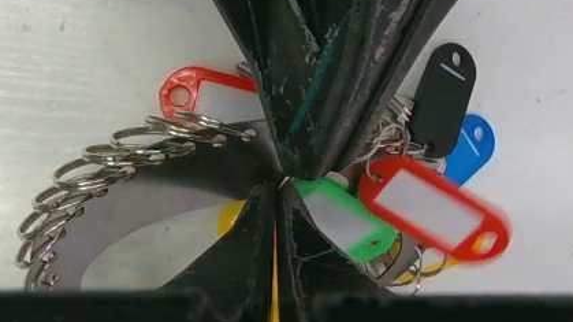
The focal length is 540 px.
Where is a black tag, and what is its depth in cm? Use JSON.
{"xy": [442, 95], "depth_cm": 20.7}
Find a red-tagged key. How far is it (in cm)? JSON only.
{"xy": [400, 188], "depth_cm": 17.2}
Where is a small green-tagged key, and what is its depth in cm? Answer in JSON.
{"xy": [339, 214], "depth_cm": 16.6}
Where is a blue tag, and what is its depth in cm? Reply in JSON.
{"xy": [476, 145], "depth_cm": 21.7}
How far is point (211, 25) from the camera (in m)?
0.178
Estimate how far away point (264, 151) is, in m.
0.169
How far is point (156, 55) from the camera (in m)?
0.172
